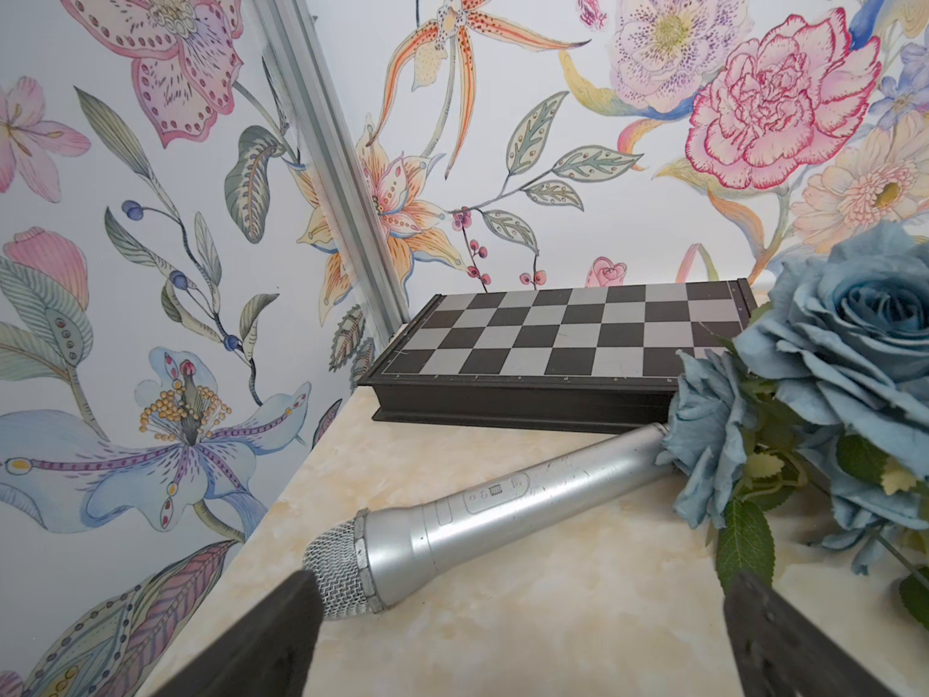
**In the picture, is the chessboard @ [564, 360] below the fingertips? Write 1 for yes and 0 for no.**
0

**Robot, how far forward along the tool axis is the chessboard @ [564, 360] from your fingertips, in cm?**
approx. 22.2 cm

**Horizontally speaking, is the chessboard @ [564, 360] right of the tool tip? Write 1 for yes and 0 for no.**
1

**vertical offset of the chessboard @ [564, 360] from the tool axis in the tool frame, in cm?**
5.6 cm down

